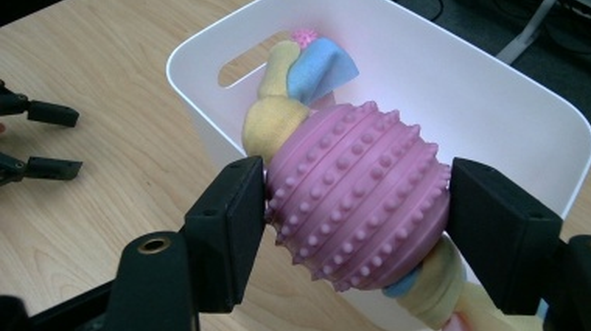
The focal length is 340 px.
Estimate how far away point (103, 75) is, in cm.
41.3
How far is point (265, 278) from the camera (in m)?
0.302
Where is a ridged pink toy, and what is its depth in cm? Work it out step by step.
Pixel: (358, 176)
Edges: (286, 140), (429, 251)
Size in pixels = sqrt((429 - 286)**2 + (251 - 140)**2) = 181 px
Physical size ~ 5.0 cm
Distance from the camera = focal length * physical size / size in pixels = 340 * 5.0 / 181 = 9.4 cm
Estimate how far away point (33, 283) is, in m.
0.288
